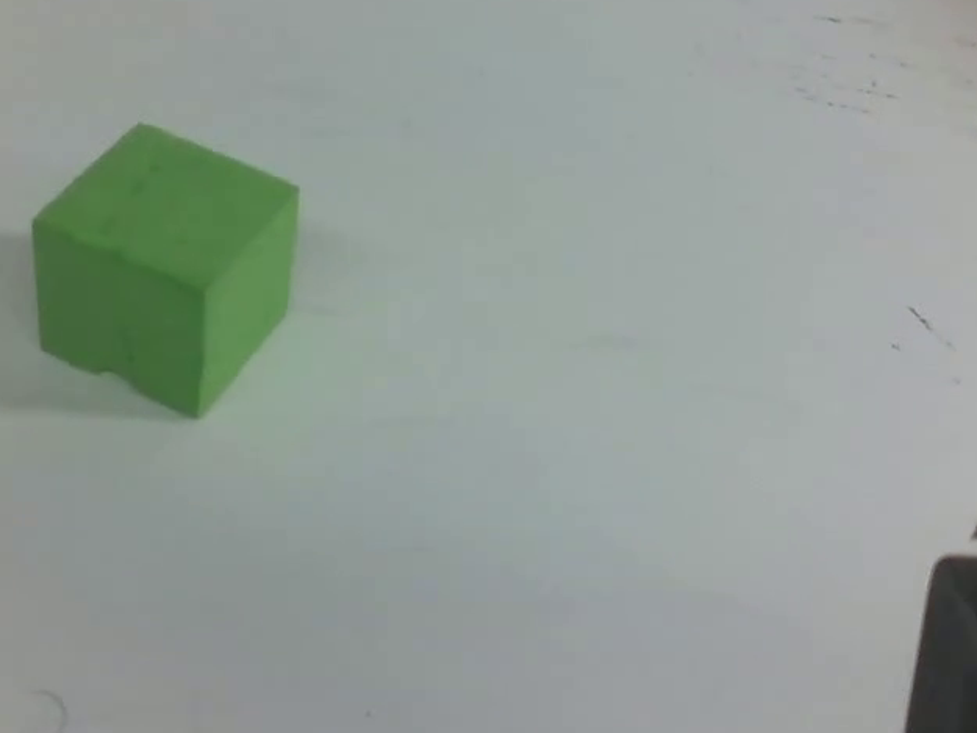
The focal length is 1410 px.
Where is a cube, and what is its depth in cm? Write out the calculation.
Location: (168, 228)
Opposite edges: (112, 374), (211, 151)
Size in the image = √((211 - 112)² + (374 - 151)²) = 244 px
Actual size ≈ 4.6 cm
Distance from the camera = focal length · actual size / size in the image = 1410 · 4.6 / 244 = 26.6 cm
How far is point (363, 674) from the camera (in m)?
0.23
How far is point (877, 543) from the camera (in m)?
0.28
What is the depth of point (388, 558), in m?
0.25
